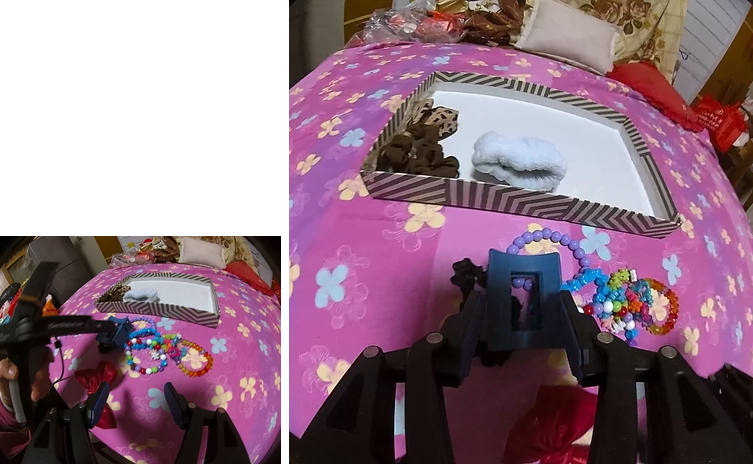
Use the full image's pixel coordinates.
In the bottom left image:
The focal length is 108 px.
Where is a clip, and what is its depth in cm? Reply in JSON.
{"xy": [116, 336], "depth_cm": 17.9}
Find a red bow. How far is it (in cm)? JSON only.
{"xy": [95, 376], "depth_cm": 16.1}
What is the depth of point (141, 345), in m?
0.186
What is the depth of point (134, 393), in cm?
15.5
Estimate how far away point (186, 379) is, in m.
0.142
